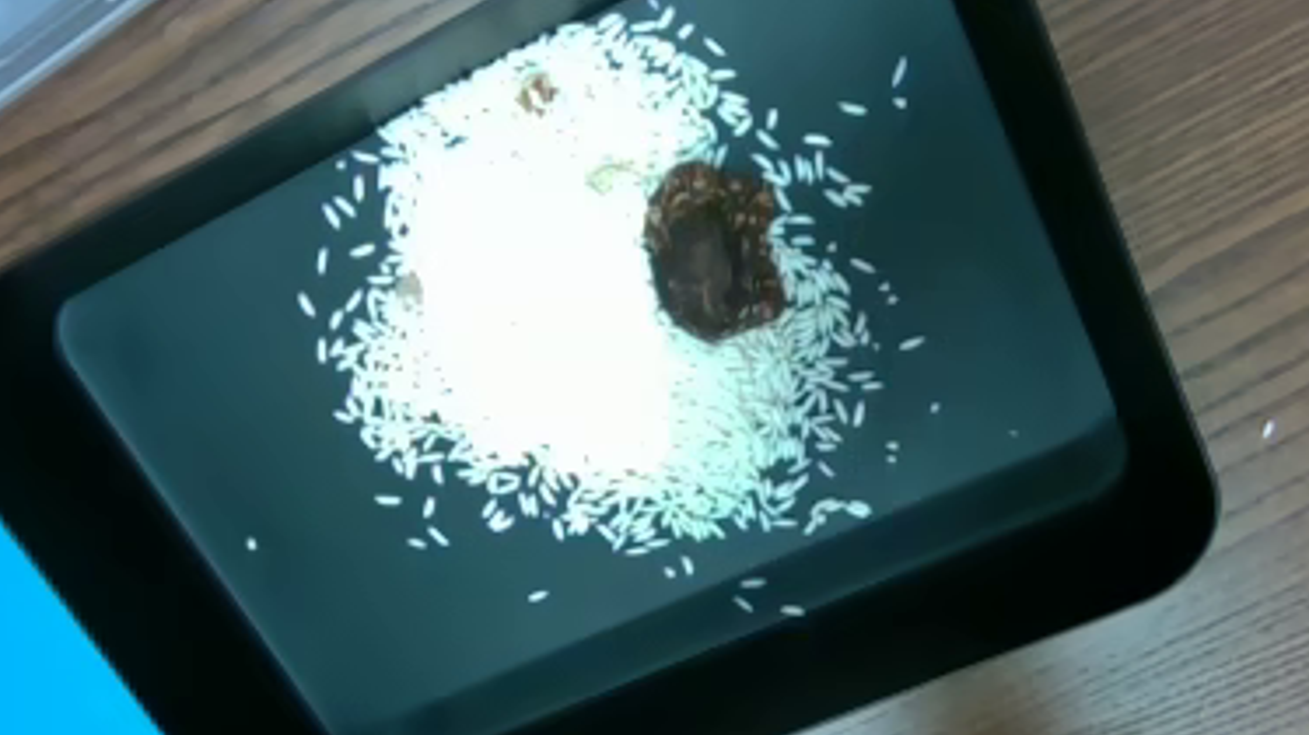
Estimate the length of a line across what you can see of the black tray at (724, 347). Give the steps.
True size: about 28.0 cm
Opposite edges: (119, 670), (1086, 155)
Size in pixels = sqrt((1086 - 119)^2 + (670 - 155)^2) = 1096 px
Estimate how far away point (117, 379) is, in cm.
30.8
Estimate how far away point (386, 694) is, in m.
0.340
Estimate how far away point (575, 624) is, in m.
0.327
